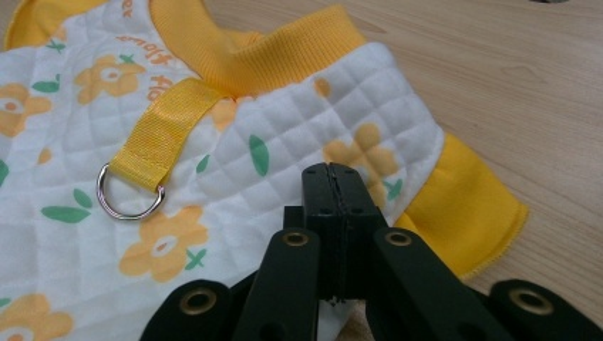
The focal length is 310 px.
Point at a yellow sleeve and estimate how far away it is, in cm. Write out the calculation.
Position in the image: (461, 206)
Edge pixels: (427, 182), (507, 246)
Apparent size = √((507 - 427)² + (246 - 182)²) = 102 px
Actual size ≈ 3.5 cm
Depth = focal length × actual size / apparent size = 310 × 3.5 / 102 = 10.6 cm
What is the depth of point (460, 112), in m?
0.140
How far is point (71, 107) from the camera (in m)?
0.133
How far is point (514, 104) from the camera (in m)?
0.143
